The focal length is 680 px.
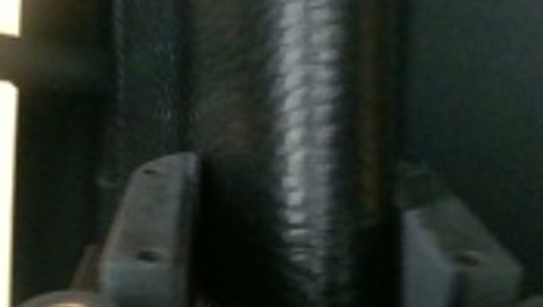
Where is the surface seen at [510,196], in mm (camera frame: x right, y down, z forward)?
(42, 8, 124)

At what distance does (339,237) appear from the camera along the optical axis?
0.091m

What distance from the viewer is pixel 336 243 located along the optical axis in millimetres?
91

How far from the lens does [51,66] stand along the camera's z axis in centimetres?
15.4

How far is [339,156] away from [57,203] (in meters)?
0.101

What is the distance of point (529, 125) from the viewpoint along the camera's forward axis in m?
0.124

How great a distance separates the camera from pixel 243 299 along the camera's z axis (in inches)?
3.68

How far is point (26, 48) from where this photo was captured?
0.492ft

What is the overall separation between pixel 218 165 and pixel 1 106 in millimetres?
150

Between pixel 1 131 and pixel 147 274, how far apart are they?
171 mm

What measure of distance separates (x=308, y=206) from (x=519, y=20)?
60 millimetres

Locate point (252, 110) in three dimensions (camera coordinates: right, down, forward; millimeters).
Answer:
(-3, -6, 97)

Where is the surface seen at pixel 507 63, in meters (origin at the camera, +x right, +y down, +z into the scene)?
(0.042, -0.016, 0.126)

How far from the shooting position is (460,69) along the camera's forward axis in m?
0.132

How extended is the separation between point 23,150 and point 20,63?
24 mm

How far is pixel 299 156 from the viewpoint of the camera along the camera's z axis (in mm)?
92

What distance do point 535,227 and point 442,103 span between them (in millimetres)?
29

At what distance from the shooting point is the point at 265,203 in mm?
94
